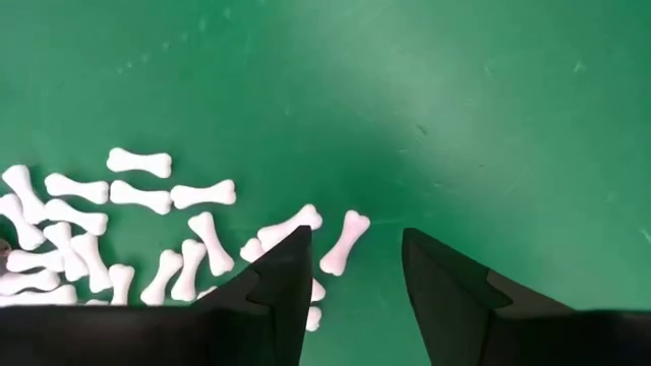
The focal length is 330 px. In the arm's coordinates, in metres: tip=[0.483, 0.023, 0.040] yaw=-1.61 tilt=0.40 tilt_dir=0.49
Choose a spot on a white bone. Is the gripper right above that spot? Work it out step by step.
White bone: at (345, 242)
Where the gripper would land: (364, 234)
Offset right in the picture ≈ -0.007 m
Offset up in the picture ≈ -0.003 m
Picture right, in the arm's axes = (cos(yaw), sin(yaw)) = (cos(-1.61), sin(-1.61)) = (-0.039, -0.999)
Picture up, in the arm's axes = (-sin(yaw), cos(yaw)) = (0.999, -0.039)
Move = offset right × picture right + offset up × picture up = -0.007 × (-0.039, -0.999) + (-0.003) × (0.999, -0.039) = (-0.003, 0.007) m
New position = tip + move = (0.483, 0.023) + (-0.003, 0.007) = (0.480, 0.030) m
Distance to move = √((-0.003)² + 0.007²) = 0.008 m
Lined up (within 0.02 m)? 0.008 < 0.02, so yes
